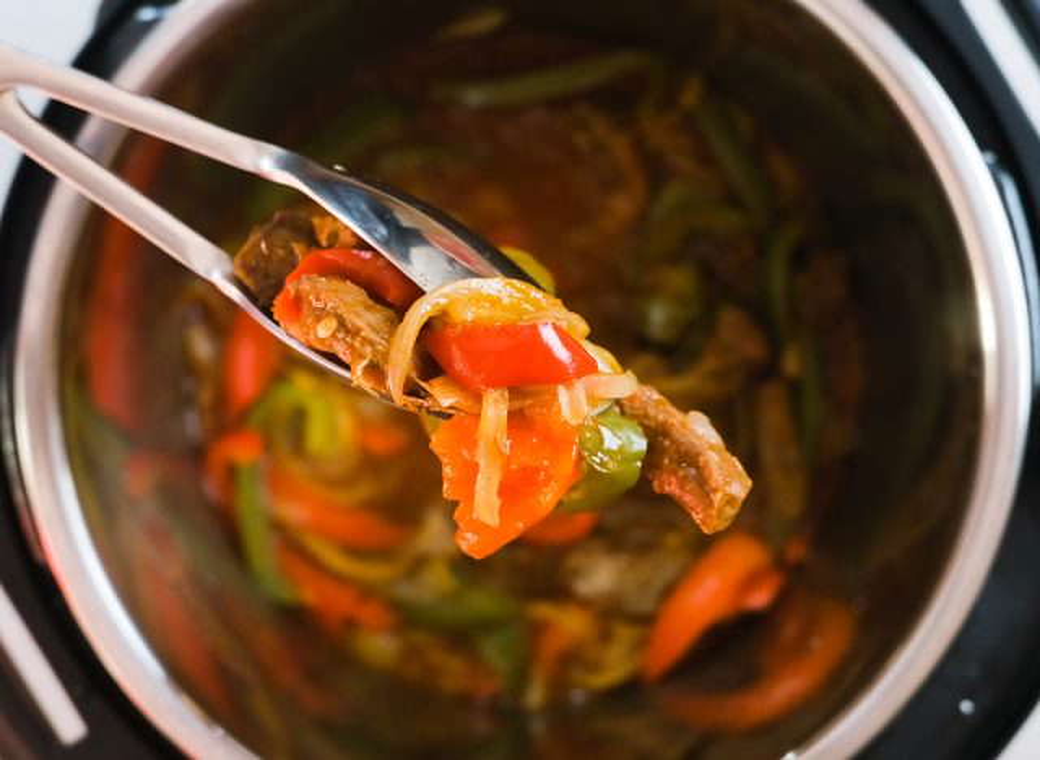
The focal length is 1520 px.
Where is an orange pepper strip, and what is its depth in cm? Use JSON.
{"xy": [777, 671], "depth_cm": 38.7}
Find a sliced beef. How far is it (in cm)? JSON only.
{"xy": [688, 460], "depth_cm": 33.3}
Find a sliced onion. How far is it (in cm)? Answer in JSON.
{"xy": [475, 310], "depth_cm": 30.8}
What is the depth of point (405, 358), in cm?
30.6
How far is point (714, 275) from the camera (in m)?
0.413
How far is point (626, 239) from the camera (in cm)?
41.3
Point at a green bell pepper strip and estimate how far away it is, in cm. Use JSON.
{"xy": [550, 80], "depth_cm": 40.9}
